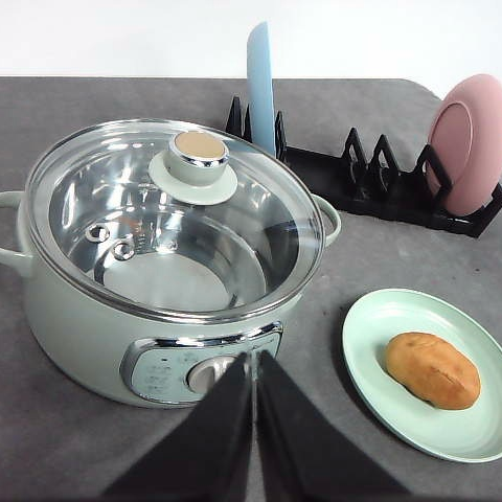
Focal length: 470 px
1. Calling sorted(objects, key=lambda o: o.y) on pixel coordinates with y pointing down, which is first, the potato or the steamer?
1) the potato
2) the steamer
2)
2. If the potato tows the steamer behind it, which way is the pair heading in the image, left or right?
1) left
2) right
2)
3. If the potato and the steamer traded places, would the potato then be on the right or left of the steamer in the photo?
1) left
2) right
1)
